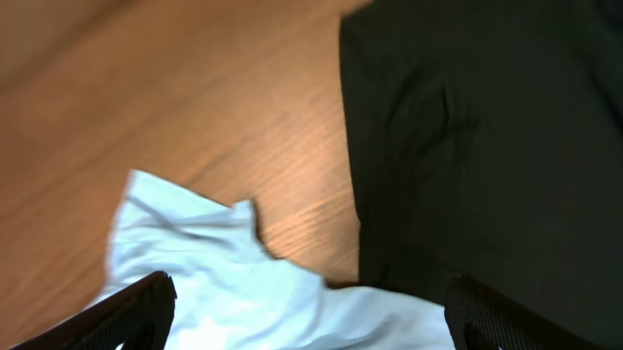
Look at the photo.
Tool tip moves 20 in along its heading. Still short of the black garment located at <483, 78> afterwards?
No.
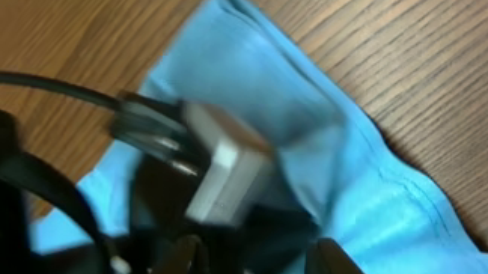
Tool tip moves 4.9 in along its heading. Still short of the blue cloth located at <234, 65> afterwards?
Yes.
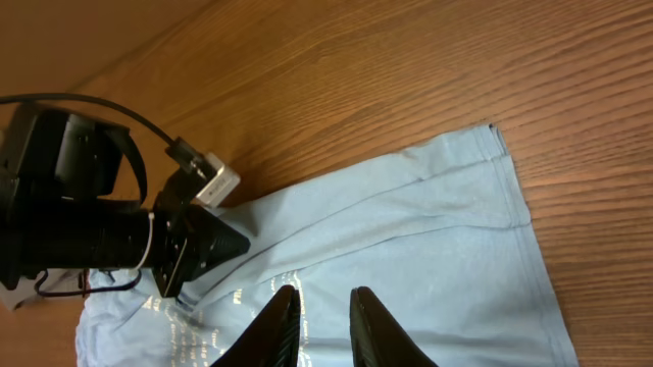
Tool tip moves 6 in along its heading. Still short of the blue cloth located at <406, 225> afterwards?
Yes.
